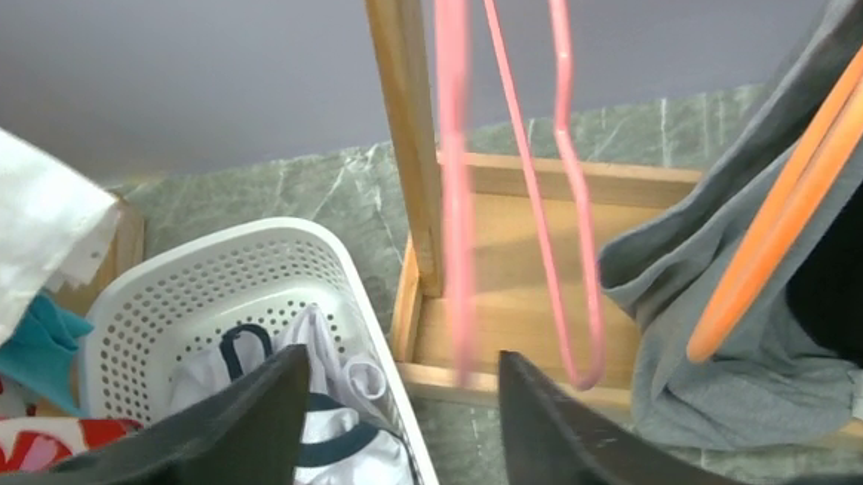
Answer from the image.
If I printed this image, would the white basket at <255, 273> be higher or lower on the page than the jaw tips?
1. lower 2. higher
2

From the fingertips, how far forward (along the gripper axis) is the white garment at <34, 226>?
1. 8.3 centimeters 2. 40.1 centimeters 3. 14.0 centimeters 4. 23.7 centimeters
1

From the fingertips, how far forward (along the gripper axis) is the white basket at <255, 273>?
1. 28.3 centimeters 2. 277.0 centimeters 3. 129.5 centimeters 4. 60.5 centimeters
1

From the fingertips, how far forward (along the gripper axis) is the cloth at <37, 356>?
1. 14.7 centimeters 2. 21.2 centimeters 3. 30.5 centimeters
1

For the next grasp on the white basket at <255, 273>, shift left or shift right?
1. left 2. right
1

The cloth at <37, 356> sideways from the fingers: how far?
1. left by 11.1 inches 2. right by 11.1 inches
1

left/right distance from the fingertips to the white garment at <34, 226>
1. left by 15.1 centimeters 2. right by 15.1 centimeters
1

